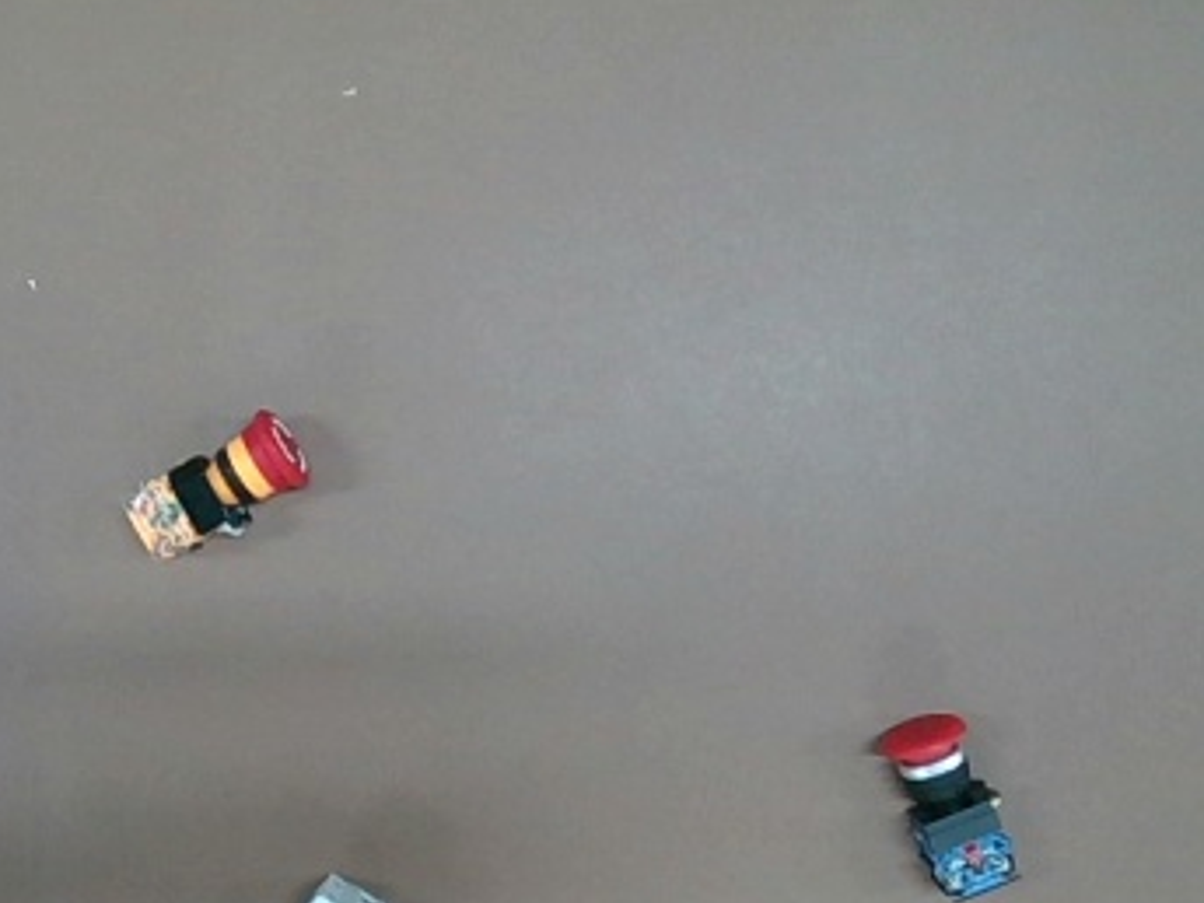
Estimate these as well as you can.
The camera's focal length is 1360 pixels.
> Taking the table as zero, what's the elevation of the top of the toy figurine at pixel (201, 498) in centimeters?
3.2cm
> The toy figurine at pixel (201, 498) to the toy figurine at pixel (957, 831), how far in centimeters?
36.3cm
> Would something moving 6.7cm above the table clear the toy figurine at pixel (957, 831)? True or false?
true
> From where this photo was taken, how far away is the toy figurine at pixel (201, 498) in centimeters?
59.3cm
